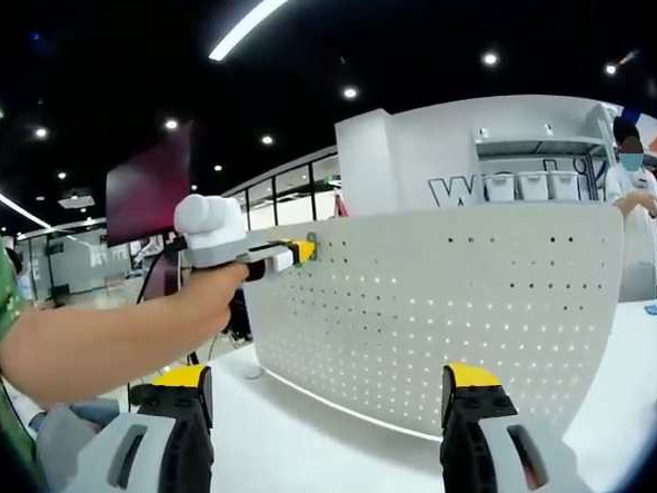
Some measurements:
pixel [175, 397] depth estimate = 6.4 centimeters
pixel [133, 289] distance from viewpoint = 281.2 centimeters
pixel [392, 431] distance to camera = 31.0 centimeters
